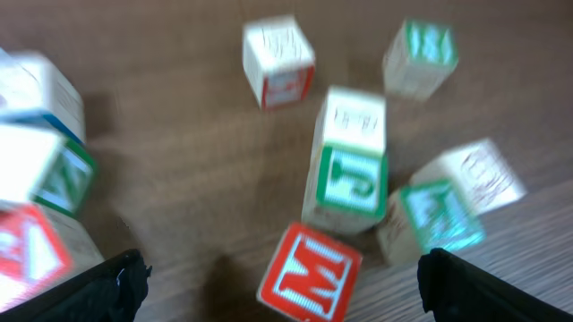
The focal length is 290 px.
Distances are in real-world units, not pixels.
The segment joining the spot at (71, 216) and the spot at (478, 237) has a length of 17.8 centimeters.
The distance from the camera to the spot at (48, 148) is 11.5 centimeters.
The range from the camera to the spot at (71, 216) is 12.9 centimeters.
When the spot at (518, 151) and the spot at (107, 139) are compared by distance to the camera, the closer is the spot at (107, 139).
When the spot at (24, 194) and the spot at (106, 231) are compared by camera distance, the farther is the spot at (106, 231).
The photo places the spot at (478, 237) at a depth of 12.2 centimeters.
